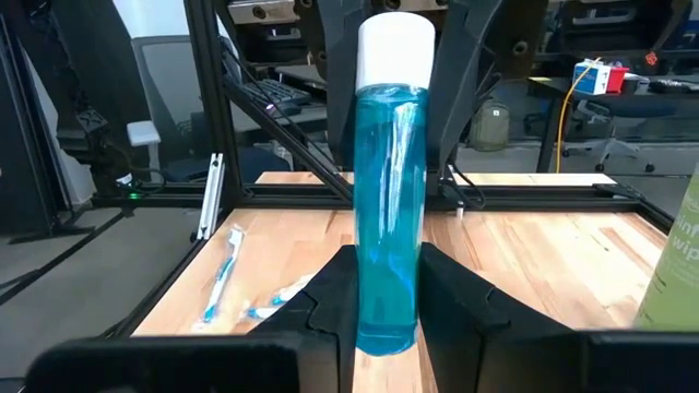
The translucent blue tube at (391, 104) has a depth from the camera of 0.092 meters.
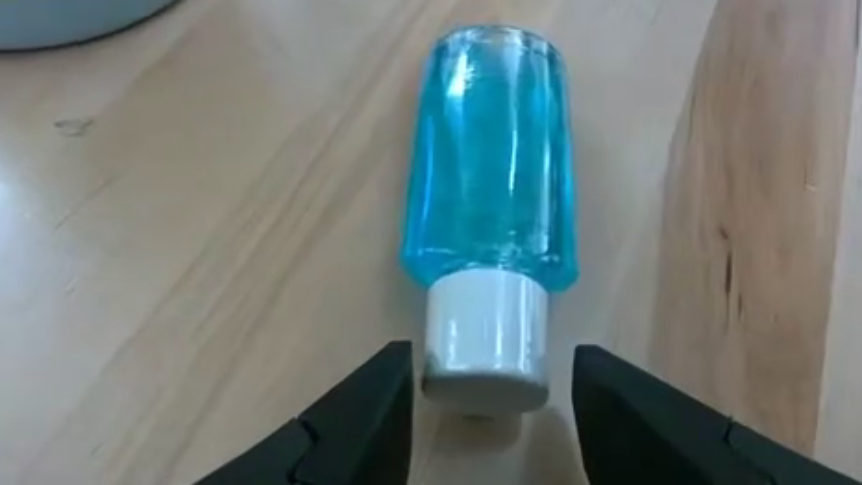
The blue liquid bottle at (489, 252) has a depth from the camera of 0.110 meters.
